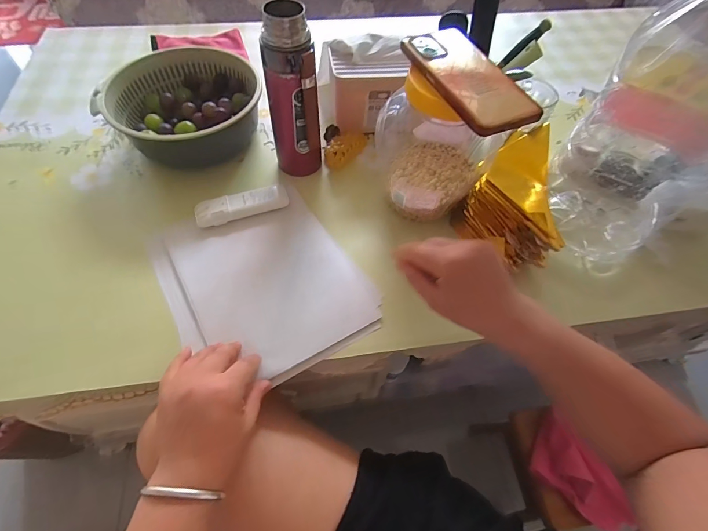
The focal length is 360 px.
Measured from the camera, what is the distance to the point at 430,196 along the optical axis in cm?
45.1

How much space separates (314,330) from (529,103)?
0.328m

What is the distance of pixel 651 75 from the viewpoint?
1.446 feet

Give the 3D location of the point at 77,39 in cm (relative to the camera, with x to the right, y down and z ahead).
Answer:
(-56.7, -46.4, 73.7)

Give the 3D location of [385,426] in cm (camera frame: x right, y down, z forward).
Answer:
(8.6, 44.0, 98.5)

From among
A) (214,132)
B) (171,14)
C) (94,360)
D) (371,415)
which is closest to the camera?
(94,360)

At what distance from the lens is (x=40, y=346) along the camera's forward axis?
0.433 m

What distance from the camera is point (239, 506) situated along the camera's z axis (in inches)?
13.34

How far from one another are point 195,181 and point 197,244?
0.142 m

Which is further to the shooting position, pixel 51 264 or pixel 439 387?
pixel 439 387

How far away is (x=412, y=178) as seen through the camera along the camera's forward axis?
0.496m

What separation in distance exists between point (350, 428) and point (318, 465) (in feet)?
2.181

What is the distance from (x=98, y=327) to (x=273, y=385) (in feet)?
0.869

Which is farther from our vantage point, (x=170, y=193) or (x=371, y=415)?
(x=371, y=415)

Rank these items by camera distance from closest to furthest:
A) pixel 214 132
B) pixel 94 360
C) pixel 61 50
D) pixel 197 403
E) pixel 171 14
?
pixel 197 403, pixel 94 360, pixel 214 132, pixel 61 50, pixel 171 14

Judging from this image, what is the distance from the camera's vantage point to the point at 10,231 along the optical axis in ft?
1.563

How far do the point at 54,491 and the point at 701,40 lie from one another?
1.337m

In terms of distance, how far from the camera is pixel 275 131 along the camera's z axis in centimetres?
51.0

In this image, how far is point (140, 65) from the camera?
57.4 centimetres

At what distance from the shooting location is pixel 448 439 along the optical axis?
0.916 meters

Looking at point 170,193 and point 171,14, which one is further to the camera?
point 171,14

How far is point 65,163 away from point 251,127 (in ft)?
0.958

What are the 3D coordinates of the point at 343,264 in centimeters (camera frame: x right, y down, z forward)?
(-1.3, -0.2, 47.4)
